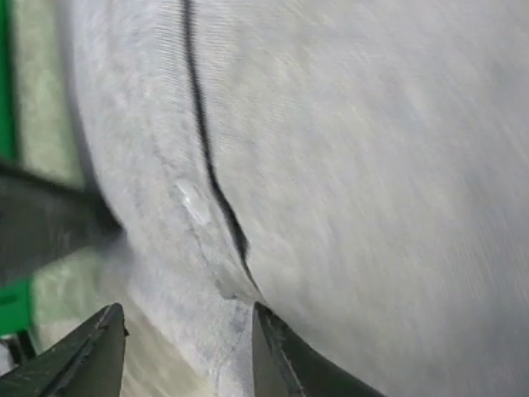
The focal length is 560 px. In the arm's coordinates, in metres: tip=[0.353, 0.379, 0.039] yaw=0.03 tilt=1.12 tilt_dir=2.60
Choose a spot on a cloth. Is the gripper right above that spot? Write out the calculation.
Cloth: at (418, 92)
Spot straight below the gripper: (264, 299)
Error right in the image ≈ 0.045 m
Error up in the image ≈ 0.061 m
Image right, in the arm's axes = (cos(yaw), sin(yaw)) = (cos(0.03), sin(0.03)) = (1.000, 0.030)
Image up, in the arm's axes = (-sin(yaw), cos(yaw)) = (-0.030, 1.000)
Move = error right × image right + error up × image up = 0.045 × (1.000, 0.030) + 0.061 × (-0.030, 1.000) = (0.043, 0.062) m
New position = tip + move = (0.353, 0.379) + (0.043, 0.062) = (0.396, 0.441) m
Length of the move = √(0.043² + 0.062²) = 0.075 m
Lined up (within 0.02 m)? 0.075 ≥ 0.02, so no
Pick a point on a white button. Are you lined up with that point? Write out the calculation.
White button: at (197, 206)
Spot straight below the gripper: (264, 299)
Error right in the image ≈ -0.035 m
Error up in the image ≈ 0.018 m
Image right, in the arm's axes = (cos(yaw), sin(yaw)) = (cos(0.03), sin(0.03)) = (1.000, 0.030)
Image up, in the arm's axes = (-sin(yaw), cos(yaw)) = (-0.030, 1.000)
Move = error right × image right + error up × image up = -0.035 × (1.000, 0.030) + 0.018 × (-0.030, 1.000) = (-0.036, 0.017) m
New position = tip + move = (0.353, 0.379) + (-0.036, 0.017) = (0.317, 0.396) m
Length of the move = √((-0.036)² + 0.017²) = 0.040 m
Lined up (within 0.02 m)? 0.040 ≥ 0.02, so no
